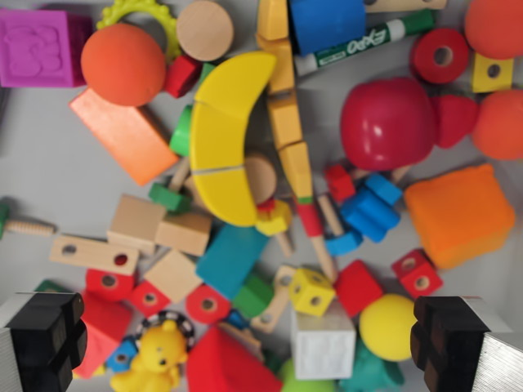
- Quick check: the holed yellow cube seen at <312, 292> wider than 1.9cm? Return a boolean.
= True
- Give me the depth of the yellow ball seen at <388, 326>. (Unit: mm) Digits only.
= 389
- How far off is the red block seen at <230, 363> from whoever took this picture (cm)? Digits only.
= 40.0
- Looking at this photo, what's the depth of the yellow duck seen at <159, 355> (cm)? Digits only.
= 41.1
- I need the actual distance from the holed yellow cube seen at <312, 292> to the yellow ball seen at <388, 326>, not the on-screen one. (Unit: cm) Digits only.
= 7.6
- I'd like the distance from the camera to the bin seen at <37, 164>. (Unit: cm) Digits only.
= 38.4
